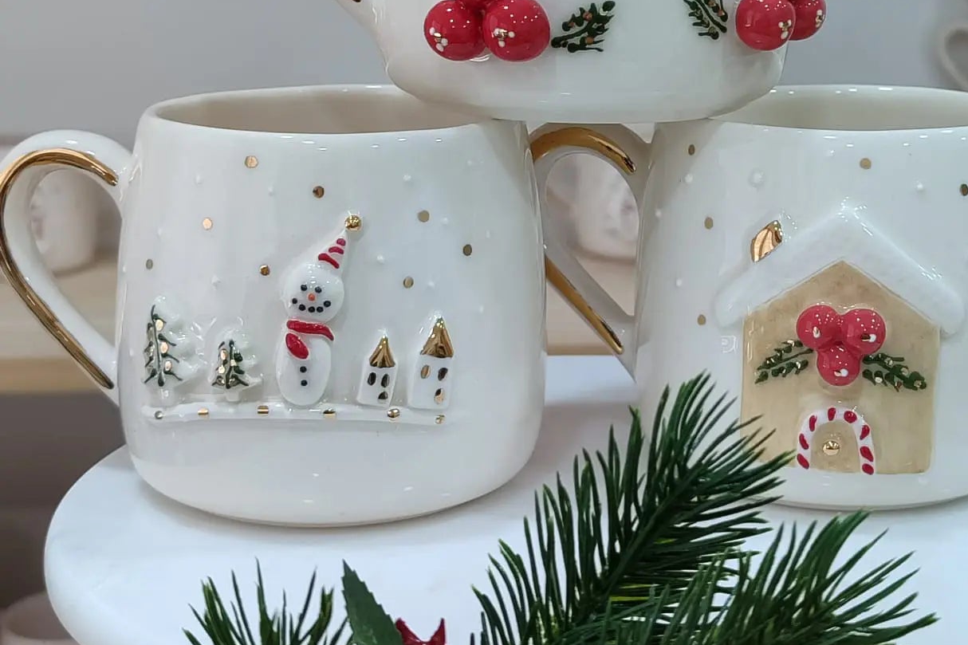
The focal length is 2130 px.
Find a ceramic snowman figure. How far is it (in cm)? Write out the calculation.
Location: (312, 320)
Edge pixels: (292, 405), (351, 214)
Apparent size = √((351 - 292)² + (405 - 214)²) = 200 px
True size ≈ 4.5 cm
Distance from the camera = focal length × true size / apparent size = 2130 × 4.5 / 200 = 47.9 cm
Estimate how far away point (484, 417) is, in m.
0.50
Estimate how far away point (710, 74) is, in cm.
51.3
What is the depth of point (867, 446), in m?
0.50
